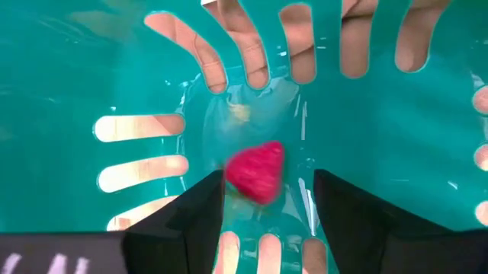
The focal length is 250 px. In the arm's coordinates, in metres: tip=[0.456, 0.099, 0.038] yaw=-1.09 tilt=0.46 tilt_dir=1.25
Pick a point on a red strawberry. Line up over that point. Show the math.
Red strawberry: pixel (253, 172)
Where the gripper would land: (285, 169)
Error right in the picture: about -0.016 m
Error up in the picture: about -0.001 m
Picture right, in the arm's axes = (cos(yaw), sin(yaw)) = (cos(-1.09), sin(-1.09)) = (0.462, -0.887)
Picture up, in the arm's axes = (-sin(yaw), cos(yaw)) = (0.887, 0.462)
Move = error right * picture right + error up * picture up = -0.016 * (0.462, -0.887) + (-0.001) * (0.887, 0.462) = (-0.008, 0.014) m
Goal = tip + move = (0.456, 0.099) + (-0.008, 0.014) = (0.448, 0.113) m
Distance to move = sqrt((-0.008)^2 + 0.014^2) = 0.016 m
Lined up to begin with (within 0.02 m)? 0.016 < 0.02, so yes
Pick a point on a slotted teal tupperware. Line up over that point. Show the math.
Slotted teal tupperware: pixel (386, 128)
Where the gripper would land: (285, 169)
Error right in the picture: about 0.050 m
Error up in the picture: about 0.023 m
Picture right, in the arm's axes = (cos(yaw), sin(yaw)) = (cos(-1.09), sin(-1.09)) = (0.462, -0.887)
Picture up, in the arm's axes = (-sin(yaw), cos(yaw)) = (0.887, 0.462)
Move = error right * picture right + error up * picture up = 0.050 * (0.462, -0.887) + 0.023 * (0.887, 0.462) = (0.044, -0.034) m
Goal = tip + move = (0.456, 0.099) + (0.044, -0.034) = (0.500, 0.065) m
Distance to move = sqrt(0.044^2 + (-0.034)^2) = 0.056 m
Lined up to begin with (within 0.02 m)? 0.056 >= 0.02, so no
